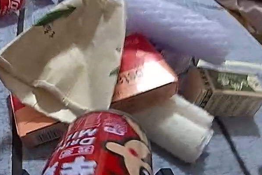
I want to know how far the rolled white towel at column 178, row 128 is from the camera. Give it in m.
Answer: Approximately 0.172 m.
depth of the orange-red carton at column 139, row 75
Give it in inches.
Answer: Approximately 7.0 in.
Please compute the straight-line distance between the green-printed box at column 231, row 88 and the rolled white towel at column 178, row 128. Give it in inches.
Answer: Approximately 2.5 in.
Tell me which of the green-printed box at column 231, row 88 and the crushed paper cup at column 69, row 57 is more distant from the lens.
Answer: The green-printed box.
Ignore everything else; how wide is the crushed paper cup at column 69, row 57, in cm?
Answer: Approximately 8.2 cm.
